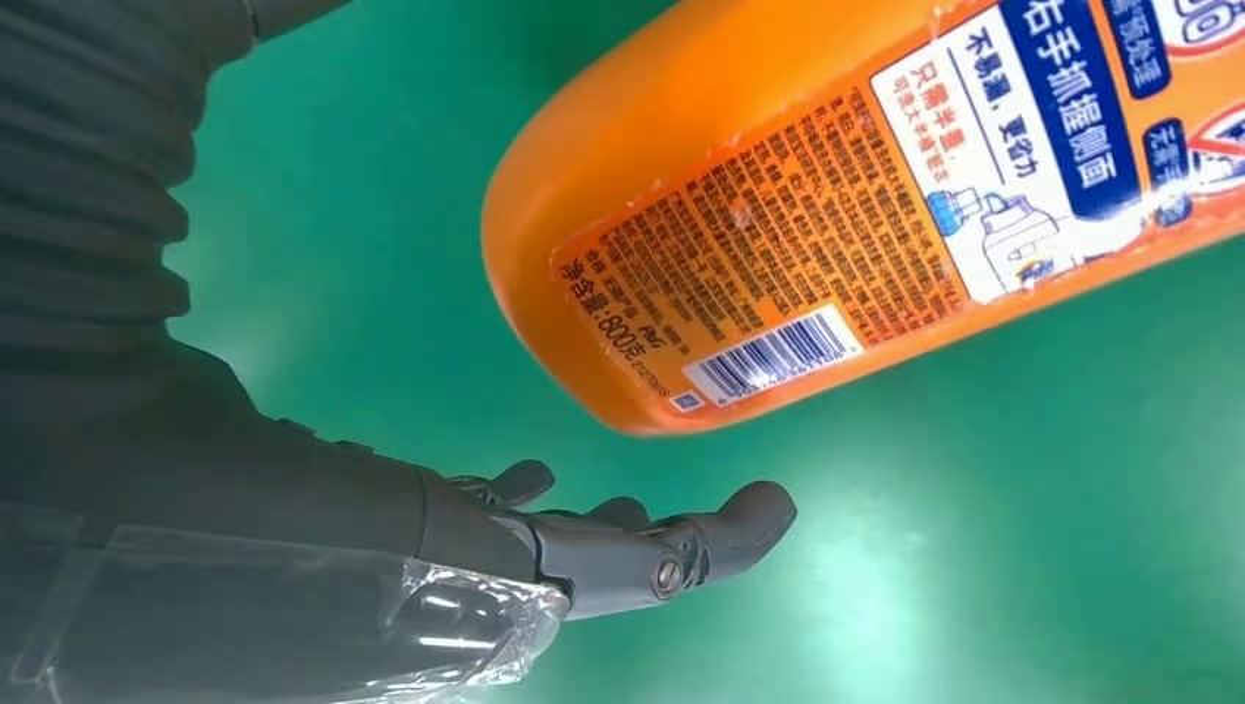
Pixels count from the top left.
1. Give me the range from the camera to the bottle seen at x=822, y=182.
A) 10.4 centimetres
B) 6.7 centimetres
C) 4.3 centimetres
A) 10.4 centimetres
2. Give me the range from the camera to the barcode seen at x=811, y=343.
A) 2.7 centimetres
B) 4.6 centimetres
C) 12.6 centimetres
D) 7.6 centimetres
C) 12.6 centimetres
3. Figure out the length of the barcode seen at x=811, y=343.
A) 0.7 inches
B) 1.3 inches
B) 1.3 inches
